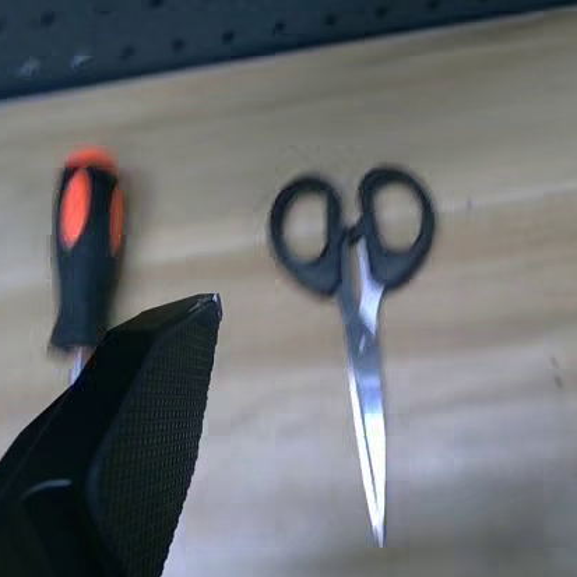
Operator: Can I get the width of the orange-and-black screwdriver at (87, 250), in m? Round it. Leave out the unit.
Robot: 0.03
